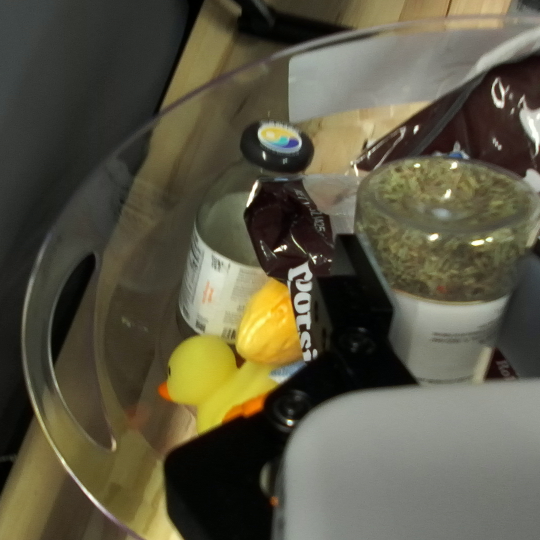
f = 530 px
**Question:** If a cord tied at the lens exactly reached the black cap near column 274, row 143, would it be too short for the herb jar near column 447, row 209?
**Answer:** no

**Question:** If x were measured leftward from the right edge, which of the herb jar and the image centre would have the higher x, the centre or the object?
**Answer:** the centre

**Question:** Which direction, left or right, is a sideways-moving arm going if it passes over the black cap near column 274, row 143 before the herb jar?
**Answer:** right

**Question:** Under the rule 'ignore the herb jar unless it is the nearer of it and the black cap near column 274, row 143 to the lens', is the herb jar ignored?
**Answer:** no

